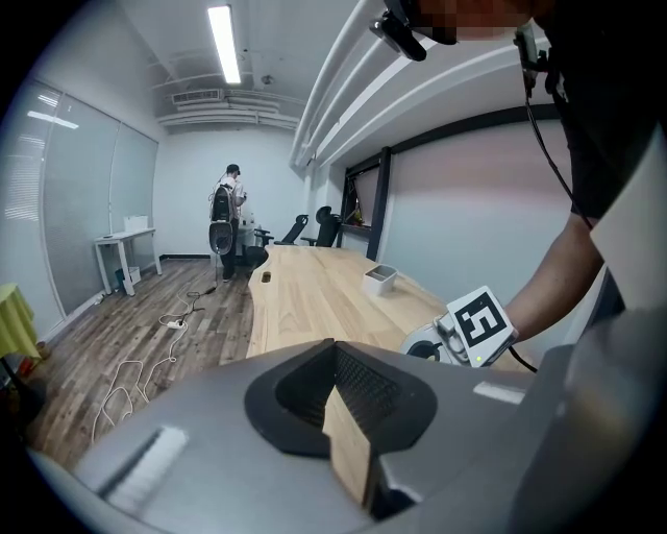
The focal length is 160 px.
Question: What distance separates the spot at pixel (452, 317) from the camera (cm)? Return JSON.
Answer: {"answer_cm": 17.2}

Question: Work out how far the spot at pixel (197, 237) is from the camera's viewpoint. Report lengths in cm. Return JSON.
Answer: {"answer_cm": 264.2}

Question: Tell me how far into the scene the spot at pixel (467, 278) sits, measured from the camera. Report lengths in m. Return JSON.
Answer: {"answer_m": 0.813}

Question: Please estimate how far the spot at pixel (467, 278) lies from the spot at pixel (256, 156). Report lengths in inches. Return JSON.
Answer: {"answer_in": 149.3}

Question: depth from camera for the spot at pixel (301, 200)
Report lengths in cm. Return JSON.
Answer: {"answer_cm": 315.2}

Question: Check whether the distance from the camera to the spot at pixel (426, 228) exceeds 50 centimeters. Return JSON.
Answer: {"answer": true}

